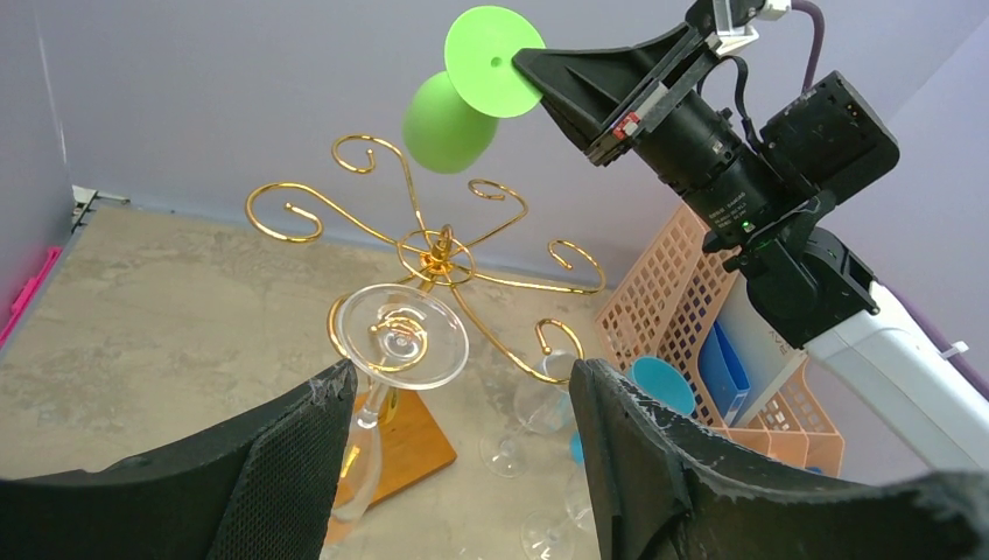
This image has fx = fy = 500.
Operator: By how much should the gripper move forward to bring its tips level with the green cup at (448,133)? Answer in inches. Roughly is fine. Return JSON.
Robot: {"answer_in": 11}
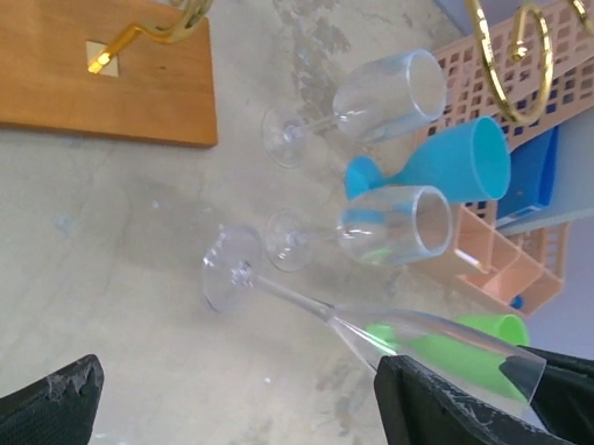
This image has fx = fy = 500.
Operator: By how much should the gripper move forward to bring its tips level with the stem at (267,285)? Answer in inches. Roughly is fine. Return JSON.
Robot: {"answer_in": 11}
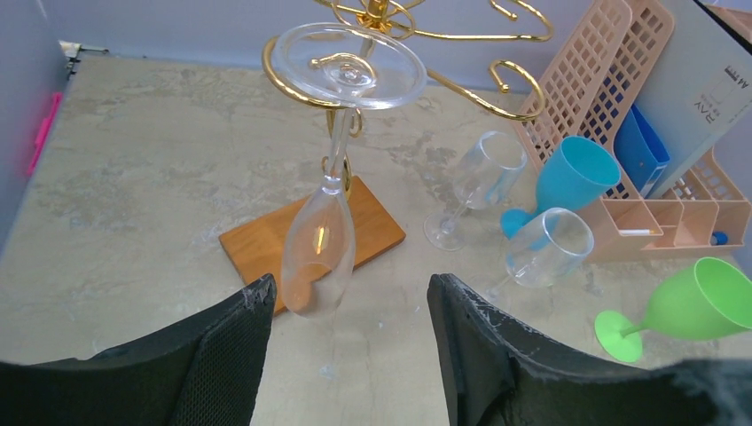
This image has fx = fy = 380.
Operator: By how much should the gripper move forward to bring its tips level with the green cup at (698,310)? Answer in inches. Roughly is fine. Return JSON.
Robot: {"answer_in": 5}
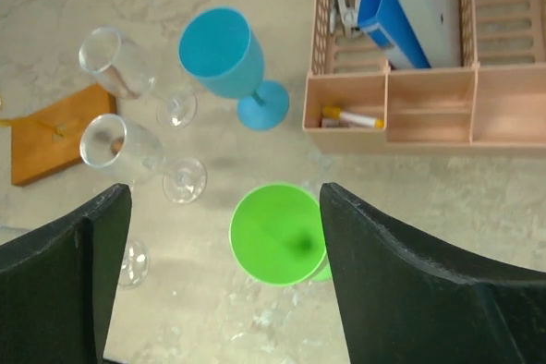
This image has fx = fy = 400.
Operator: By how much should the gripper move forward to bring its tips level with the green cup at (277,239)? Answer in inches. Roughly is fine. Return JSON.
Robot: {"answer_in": 4}
